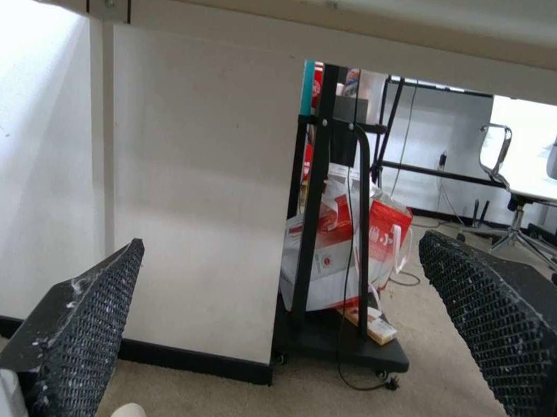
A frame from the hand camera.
Tell me the distance between the camera and the spot at pixel column 199, row 379.

roughly 0.904 m

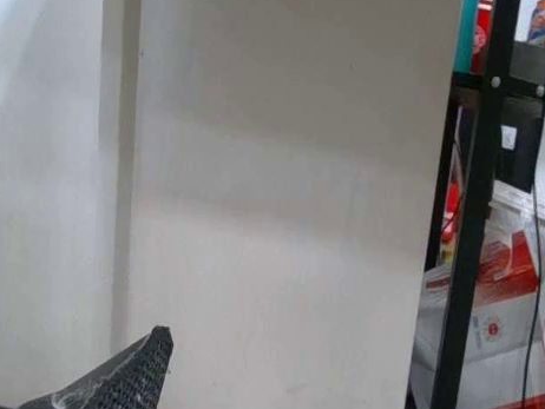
Tell me the distance between the camera and the spot at pixel column 396, row 54.

roughly 0.788 m

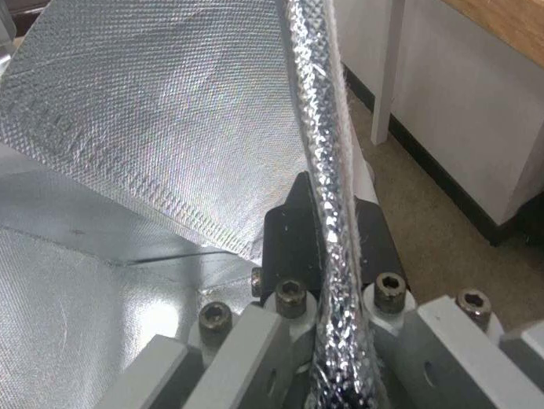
Tell me the distance between the camera and the spot at pixel column 78, row 114.

roughly 0.150 m

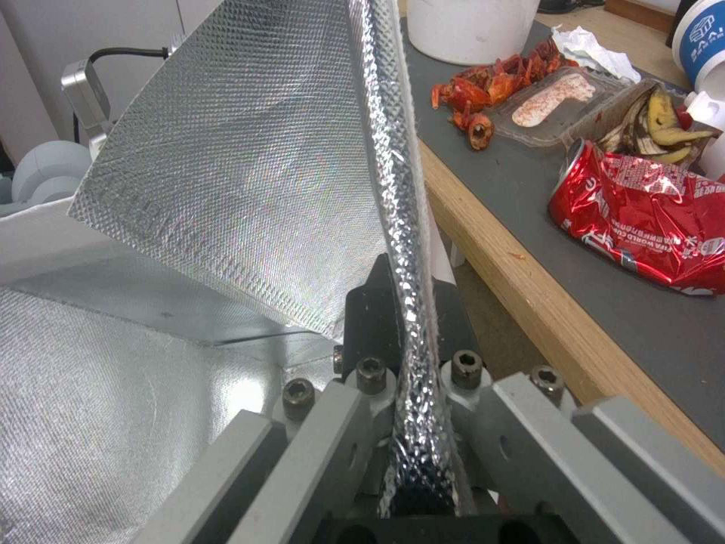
Tell me the distance between the camera and the spot at pixel column 516, row 110.

roughly 0.428 m

